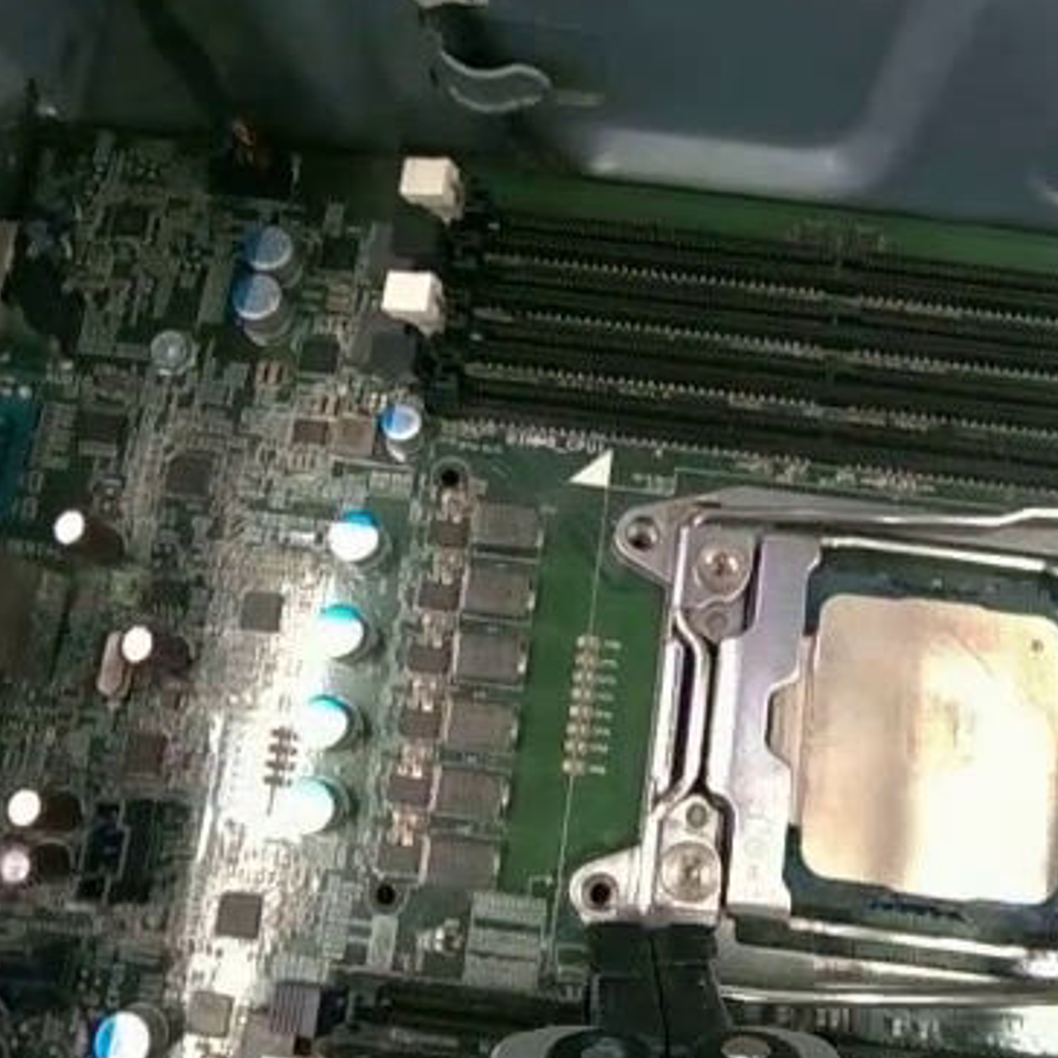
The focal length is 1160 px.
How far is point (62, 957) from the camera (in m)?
0.170
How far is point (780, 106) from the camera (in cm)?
18.4
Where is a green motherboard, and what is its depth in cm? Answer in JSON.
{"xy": [286, 949], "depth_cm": 17.1}
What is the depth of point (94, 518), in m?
0.179
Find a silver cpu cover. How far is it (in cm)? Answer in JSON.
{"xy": [966, 754], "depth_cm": 17.1}
